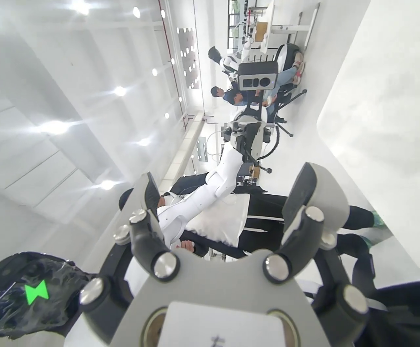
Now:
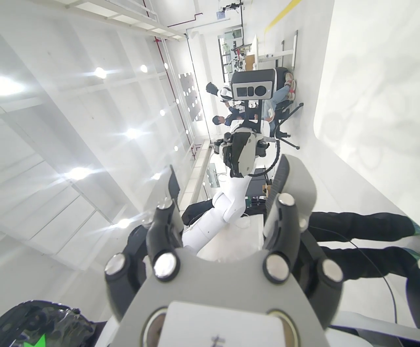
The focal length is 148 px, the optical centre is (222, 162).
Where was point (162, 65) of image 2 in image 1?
[158, 13]
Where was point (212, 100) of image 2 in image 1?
[211, 66]
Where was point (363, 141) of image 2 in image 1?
[363, 147]
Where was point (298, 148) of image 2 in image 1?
[291, 135]
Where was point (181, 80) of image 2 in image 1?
[179, 36]
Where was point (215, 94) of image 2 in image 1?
[217, 62]
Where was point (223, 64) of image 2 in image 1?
[230, 26]
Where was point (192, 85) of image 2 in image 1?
[192, 44]
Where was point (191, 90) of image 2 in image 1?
[189, 51]
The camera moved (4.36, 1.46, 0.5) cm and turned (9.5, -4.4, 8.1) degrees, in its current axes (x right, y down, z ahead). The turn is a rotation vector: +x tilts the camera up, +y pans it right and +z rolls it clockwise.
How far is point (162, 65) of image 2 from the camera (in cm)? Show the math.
Same point in image 1: (158, 13)
Lens distortion: small
Without the rotation = (158, 13) rotated by (-9.5, 4.4, -8.1) degrees = (163, 67)
Disparity in y = 67 - 65 = 2 px, too small to triangulate
Estimated depth ≈ 553.4 cm
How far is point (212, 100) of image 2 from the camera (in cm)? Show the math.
Same point in image 1: (211, 66)
Lens distortion: small
Without the rotation = (211, 66) rotated by (-9.5, 4.4, -8.1) degrees = (212, 100)
Disparity in x = 212 - 212 = 0 px, too small to triangulate
Estimated depth ≈ 642.8 cm
